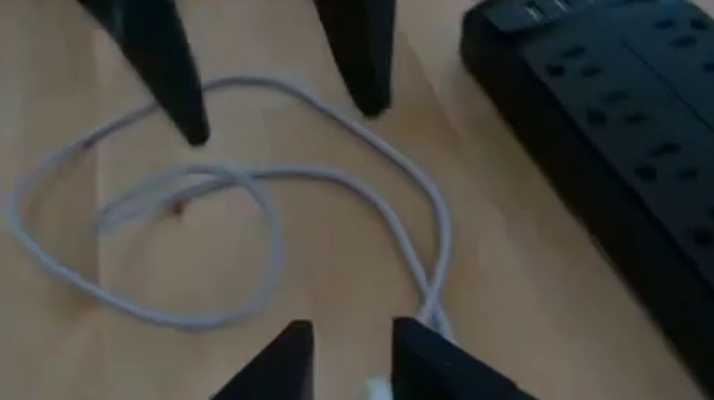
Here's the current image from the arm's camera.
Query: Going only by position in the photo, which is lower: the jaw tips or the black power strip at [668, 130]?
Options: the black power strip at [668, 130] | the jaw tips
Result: the jaw tips
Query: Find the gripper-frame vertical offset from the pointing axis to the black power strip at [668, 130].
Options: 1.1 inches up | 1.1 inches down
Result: 1.1 inches up
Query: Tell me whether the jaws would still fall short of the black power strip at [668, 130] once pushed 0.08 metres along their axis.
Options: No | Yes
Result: Yes
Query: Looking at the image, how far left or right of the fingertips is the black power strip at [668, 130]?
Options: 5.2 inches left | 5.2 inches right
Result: 5.2 inches right
